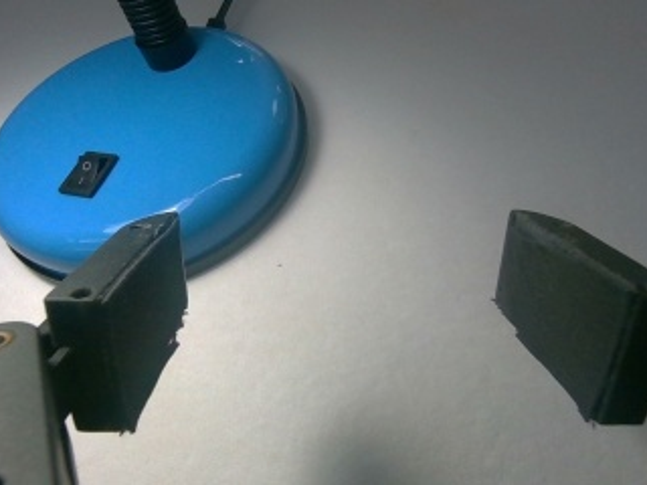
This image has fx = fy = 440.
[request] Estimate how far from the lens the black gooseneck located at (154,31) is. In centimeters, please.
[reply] 18.3
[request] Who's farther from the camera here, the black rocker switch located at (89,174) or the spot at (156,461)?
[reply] black rocker switch located at (89,174)
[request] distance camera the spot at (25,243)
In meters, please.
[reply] 0.158
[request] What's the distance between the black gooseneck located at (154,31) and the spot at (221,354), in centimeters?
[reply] 13.7
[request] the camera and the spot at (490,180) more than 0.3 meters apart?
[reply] no
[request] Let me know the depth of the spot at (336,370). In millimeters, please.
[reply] 141
